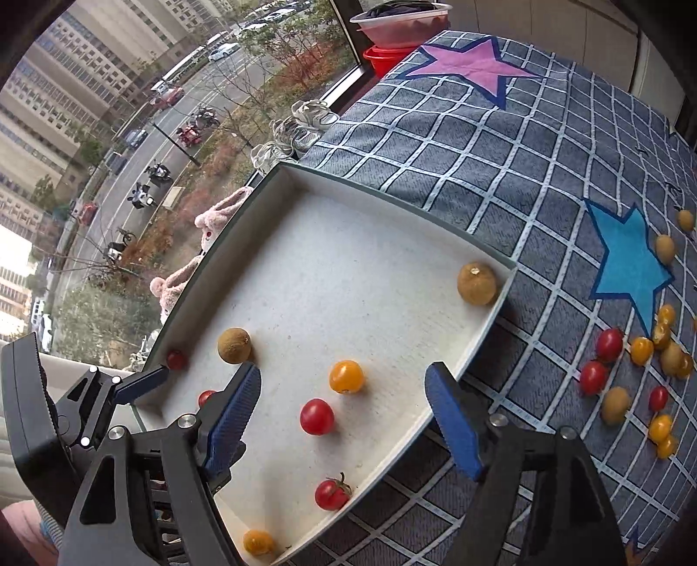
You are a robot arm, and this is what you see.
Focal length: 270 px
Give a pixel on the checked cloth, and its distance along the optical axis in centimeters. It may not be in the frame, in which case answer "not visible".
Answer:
(501,174), 18cm
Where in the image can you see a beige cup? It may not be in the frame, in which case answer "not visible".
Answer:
not visible
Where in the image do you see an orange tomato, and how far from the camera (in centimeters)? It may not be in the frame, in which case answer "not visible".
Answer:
(345,375), 16cm
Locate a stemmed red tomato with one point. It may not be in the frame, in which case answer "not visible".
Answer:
(332,494)
